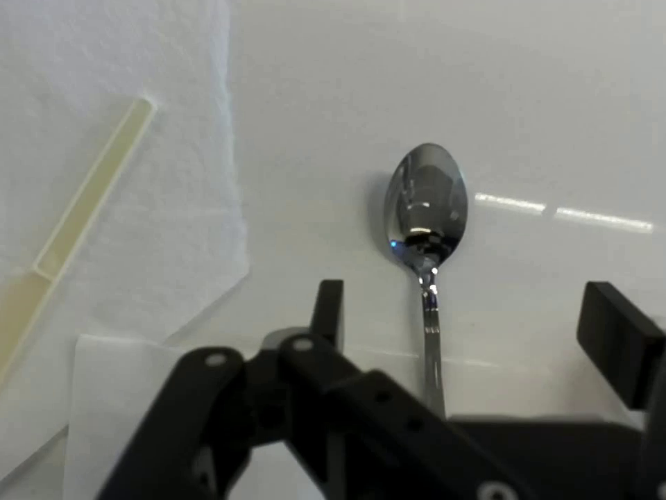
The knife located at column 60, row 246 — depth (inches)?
8.5in
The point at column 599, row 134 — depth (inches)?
8.3in
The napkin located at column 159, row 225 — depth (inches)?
8.5in
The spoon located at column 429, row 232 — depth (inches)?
7.7in
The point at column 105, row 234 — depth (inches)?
8.5in
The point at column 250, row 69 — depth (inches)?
8.2in
